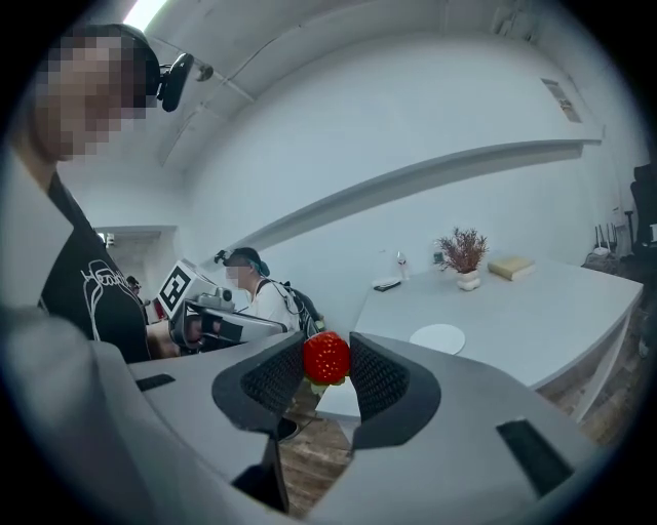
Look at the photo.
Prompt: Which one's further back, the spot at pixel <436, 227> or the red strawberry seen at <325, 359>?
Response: The spot at pixel <436, 227> is deeper.

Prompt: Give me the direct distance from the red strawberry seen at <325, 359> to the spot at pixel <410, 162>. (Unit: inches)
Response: It's about 44.9 in.

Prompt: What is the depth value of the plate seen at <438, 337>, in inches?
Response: Looks like 13.9 in.

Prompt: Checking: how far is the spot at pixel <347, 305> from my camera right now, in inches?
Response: The camera is 49.3 in from the spot at pixel <347, 305>.

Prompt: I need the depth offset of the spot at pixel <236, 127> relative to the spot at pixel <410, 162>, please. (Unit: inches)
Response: Around 18.5 in deeper.

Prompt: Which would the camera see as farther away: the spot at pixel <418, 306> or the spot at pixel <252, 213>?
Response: The spot at pixel <252, 213> is further away.

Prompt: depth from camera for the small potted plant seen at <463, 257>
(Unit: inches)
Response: I'd estimate 20.1 in.

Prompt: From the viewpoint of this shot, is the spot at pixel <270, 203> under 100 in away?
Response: yes

